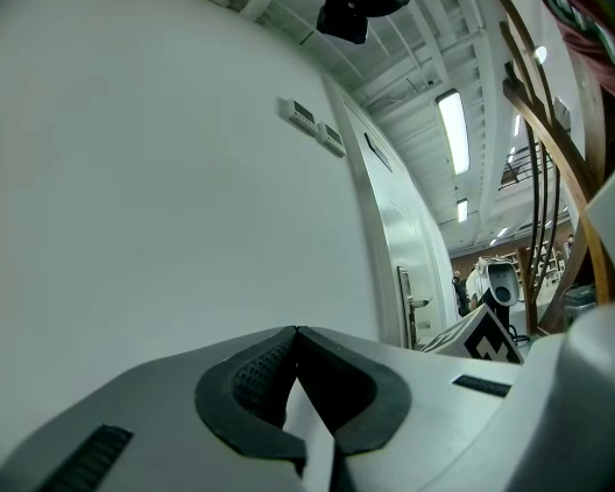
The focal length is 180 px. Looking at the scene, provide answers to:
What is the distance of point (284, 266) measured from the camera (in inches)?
9.06

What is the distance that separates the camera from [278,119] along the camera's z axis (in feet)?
1.041

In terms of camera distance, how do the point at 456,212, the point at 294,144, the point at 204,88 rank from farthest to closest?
the point at 456,212 → the point at 294,144 → the point at 204,88

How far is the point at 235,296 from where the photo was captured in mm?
172

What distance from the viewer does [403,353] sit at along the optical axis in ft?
0.220

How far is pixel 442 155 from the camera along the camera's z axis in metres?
1.587

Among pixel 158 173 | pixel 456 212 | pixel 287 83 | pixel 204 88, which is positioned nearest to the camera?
pixel 158 173

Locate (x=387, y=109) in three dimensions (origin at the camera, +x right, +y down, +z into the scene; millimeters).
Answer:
(770, -1274, 1337)

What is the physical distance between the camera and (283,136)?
311 mm

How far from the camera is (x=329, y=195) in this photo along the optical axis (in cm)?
36.3

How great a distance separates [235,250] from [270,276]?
0.175 ft

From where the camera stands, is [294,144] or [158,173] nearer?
[158,173]

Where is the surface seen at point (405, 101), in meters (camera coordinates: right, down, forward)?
(0.920, -1.308, 1.225)

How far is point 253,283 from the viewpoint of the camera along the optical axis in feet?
0.628

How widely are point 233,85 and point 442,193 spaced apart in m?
2.689

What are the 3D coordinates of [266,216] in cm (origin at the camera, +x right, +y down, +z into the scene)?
(-5.5, -3.9, 23.0)

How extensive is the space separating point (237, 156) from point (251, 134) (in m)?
0.065

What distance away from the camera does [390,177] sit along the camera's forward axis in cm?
86.8

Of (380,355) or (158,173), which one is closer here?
(380,355)

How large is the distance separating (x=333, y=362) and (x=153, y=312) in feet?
0.485

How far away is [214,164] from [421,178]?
242.1cm

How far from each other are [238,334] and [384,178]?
2.787ft

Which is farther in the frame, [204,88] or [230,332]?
[204,88]
